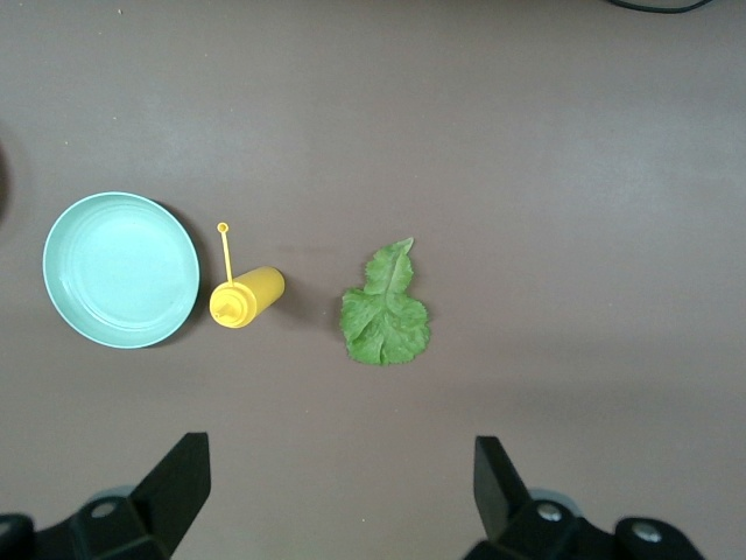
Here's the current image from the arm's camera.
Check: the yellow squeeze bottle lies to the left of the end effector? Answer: Yes.
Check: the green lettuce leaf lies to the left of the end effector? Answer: No.
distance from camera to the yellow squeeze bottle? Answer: 447 mm.
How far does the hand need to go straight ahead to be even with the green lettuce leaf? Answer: 416 mm.
